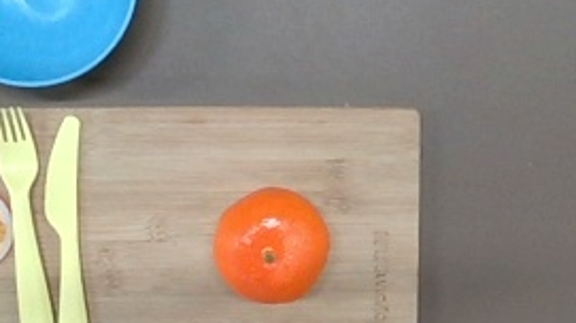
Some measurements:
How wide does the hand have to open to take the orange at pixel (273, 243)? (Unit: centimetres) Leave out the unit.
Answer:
7.2
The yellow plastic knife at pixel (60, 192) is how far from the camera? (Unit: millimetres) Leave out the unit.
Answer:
552
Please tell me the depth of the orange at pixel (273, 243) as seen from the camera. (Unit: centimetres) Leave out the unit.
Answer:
51.1
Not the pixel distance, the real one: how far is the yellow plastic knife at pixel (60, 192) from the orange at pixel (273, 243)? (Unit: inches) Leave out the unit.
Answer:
6.1
